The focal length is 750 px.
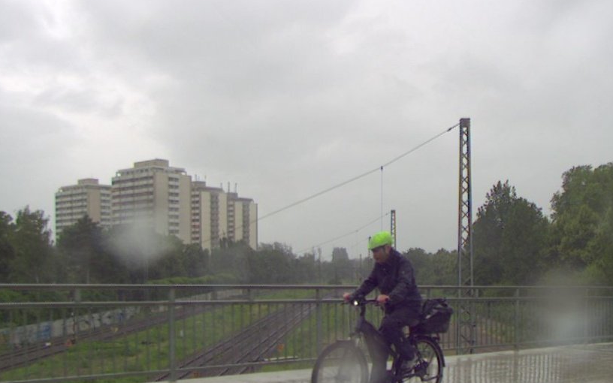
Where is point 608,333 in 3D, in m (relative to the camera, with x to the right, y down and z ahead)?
(6.53, 2.92, 15.64)

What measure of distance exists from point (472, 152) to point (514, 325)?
16054 mm

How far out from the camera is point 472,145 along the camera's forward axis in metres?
29.1

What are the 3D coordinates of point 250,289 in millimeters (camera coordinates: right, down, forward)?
(-747, 1290, 10071)

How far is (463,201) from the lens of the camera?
28.9 metres

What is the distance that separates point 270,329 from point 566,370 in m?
4.37

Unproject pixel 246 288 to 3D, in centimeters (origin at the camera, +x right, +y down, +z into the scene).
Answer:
(-81, 127, 1011)

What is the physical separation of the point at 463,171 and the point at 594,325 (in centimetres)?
1408

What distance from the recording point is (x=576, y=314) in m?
15.0

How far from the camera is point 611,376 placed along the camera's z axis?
10.0 meters

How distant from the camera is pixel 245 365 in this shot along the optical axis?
32.6 feet

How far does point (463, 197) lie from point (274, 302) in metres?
19.7

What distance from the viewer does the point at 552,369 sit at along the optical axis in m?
10.7

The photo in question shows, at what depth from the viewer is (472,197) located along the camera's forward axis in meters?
28.9

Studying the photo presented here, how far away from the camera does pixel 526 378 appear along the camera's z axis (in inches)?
382

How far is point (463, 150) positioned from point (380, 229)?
72.3ft

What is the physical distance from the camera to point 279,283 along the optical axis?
1038 centimetres

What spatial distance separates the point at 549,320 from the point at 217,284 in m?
7.69
